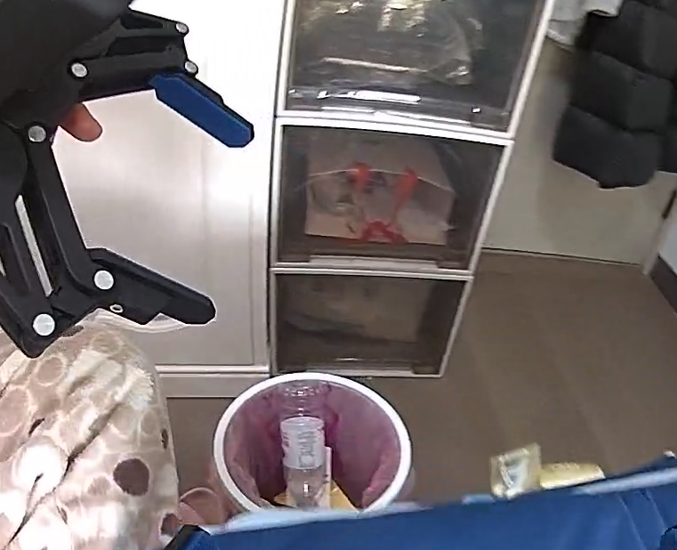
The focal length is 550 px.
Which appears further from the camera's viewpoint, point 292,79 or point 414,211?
point 414,211

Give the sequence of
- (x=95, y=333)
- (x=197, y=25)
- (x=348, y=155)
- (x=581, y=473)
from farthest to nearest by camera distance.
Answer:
(x=348, y=155) > (x=197, y=25) > (x=581, y=473) > (x=95, y=333)

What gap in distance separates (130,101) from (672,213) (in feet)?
5.186

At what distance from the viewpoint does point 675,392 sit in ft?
3.937

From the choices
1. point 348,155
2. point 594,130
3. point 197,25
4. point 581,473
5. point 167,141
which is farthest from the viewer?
point 594,130

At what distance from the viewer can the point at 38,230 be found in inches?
6.76

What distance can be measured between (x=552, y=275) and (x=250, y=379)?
0.980 meters

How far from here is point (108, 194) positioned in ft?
2.681

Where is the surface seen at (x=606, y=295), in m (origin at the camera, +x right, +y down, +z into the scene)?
(0.808, 0.039, 1.522)

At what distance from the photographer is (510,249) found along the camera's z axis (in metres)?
1.612

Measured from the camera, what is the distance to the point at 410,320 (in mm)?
1206

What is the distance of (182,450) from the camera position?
0.985 metres

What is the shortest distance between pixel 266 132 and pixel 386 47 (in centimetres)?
22.9

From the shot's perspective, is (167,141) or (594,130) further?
(594,130)

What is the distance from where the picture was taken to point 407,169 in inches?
38.27

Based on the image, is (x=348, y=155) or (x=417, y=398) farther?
(x=417, y=398)

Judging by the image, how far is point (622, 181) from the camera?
117.0 centimetres

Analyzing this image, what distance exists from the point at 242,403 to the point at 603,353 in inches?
39.30

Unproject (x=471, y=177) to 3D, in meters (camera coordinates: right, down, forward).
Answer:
(0.230, -0.179, 0.951)

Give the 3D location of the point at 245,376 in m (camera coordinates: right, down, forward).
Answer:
(-0.190, 0.197, 1.072)

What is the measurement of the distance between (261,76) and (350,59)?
0.162 meters

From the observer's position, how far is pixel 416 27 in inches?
31.20

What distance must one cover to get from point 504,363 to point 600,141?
57.4 cm
